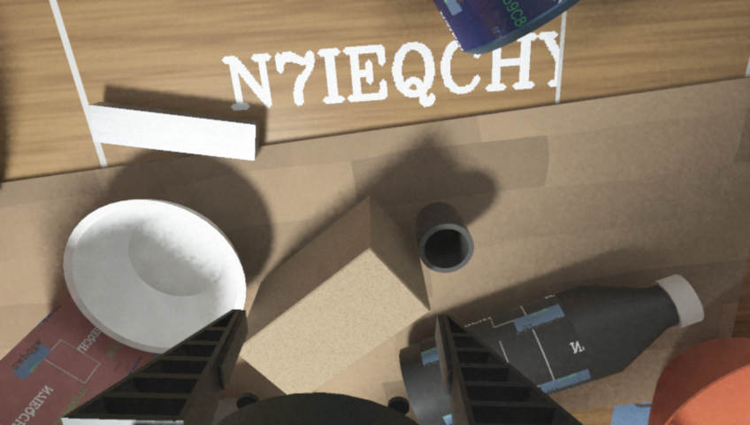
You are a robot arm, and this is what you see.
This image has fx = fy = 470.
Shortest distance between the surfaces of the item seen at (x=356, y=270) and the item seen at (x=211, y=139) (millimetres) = 62
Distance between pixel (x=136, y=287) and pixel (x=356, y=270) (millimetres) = 165
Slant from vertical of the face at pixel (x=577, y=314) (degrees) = 25
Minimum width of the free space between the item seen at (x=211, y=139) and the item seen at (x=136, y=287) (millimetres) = 28
